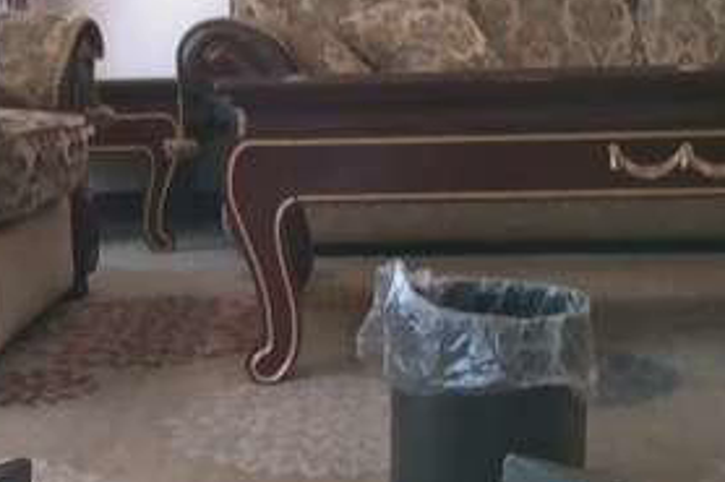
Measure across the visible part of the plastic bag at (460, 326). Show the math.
Actual size ~ 26.0 cm
Edge pixels: (361, 326), (590, 326)
Apparent size = 590 - 361 = 229 px
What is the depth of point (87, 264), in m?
2.397
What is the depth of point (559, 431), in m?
1.065
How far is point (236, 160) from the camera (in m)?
1.643
